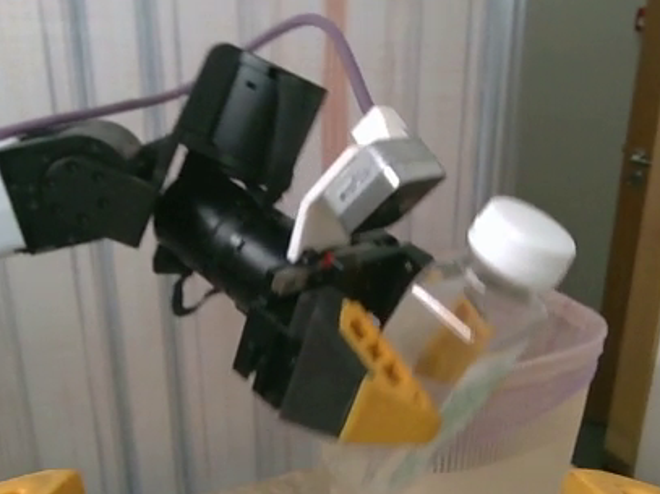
In the depth comparison of the point at column 91, row 211 and the point at column 177, row 323, the closer one is the point at column 91, row 211.
Depth comparison of the point at column 145, row 439 and the point at column 532, row 462: the farther is the point at column 145, row 439.
The depth of the point at column 432, row 128 is 34.7 inches.
